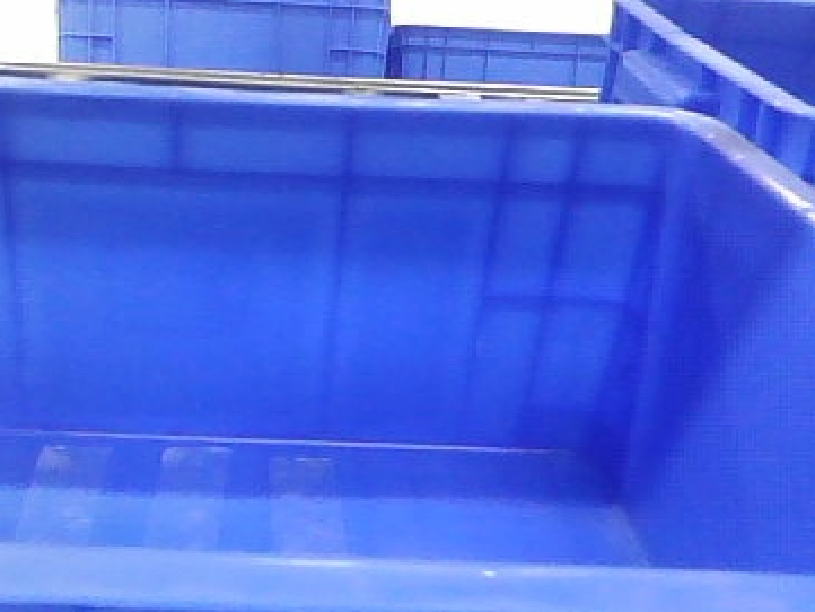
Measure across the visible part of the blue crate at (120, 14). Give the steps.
True size ≈ 34.8 cm
Edge pixels: (59, 13), (386, 31)
Size in the image = √((386 − 59)² + (31 − 13)²) = 327 px
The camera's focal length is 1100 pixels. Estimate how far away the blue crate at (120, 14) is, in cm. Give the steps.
Depth = focal length × true size ÷ size in the image = 1100 × 34.8 ÷ 327 = 117.1 cm
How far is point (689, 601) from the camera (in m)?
0.17
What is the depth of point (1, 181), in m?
0.44
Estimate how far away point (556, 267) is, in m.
0.46
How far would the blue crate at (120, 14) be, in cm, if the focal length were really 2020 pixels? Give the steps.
Depth = focal length × true size ÷ size in the image = 2020 × 34.8 ÷ 327 = 215.0 cm
